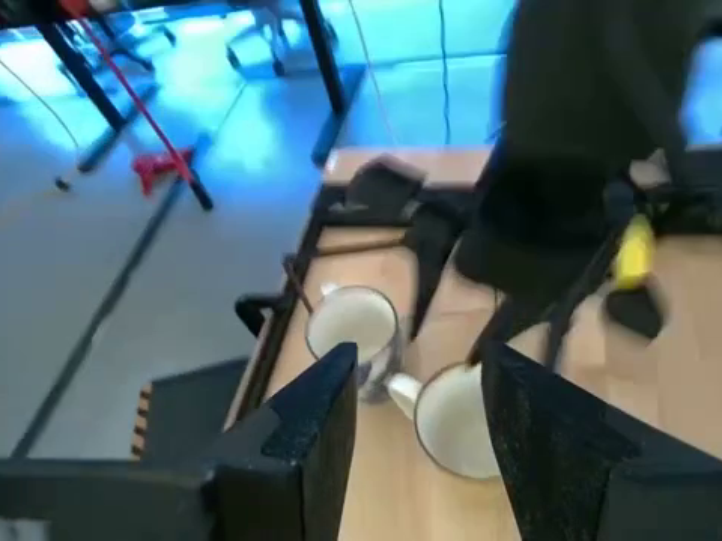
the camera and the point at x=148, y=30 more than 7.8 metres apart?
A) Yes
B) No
B)
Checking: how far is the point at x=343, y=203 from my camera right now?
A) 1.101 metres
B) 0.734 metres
B)
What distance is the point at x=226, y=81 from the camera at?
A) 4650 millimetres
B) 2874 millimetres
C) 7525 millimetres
B)
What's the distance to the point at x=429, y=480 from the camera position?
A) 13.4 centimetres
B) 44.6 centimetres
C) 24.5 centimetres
B)
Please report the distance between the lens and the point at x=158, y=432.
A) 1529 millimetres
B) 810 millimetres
A)
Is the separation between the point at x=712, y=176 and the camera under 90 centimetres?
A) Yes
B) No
A)
